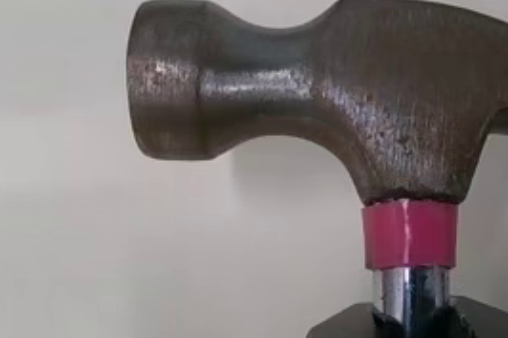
<question>Depth estimate for the pink bit strip near (407, 232), please. Roughly is fine. Answer in a sentence.</question>
<answer>Relative to the camera, the pink bit strip near (407, 232) sits at a depth of 10 cm.</answer>
<question>How long would the pink bit strip near (407, 232) be if I held it up to a ruler? Roughly is fine. Answer in a sentence.</question>
<answer>Measured end to end, the pink bit strip near (407, 232) is approximately 1 cm.</answer>
